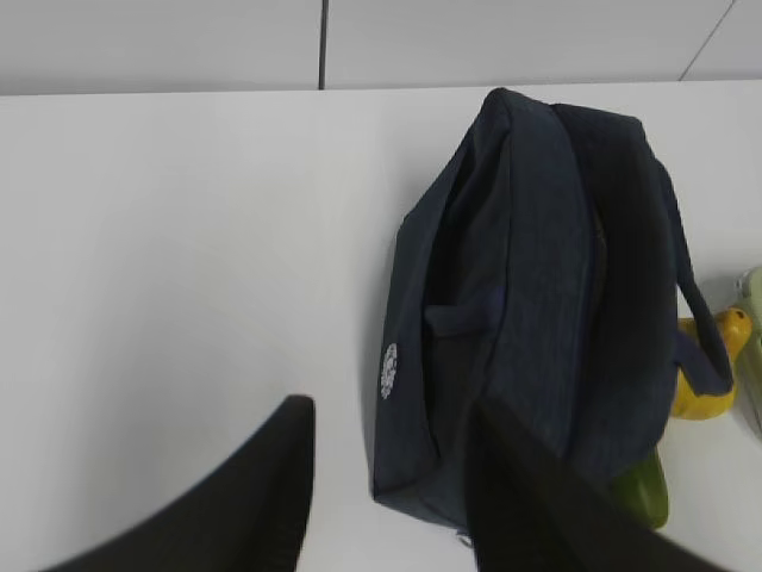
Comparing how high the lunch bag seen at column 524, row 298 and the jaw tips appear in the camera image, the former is higher.
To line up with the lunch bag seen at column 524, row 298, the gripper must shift right.
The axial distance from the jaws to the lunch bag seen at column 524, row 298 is 0.13 m.
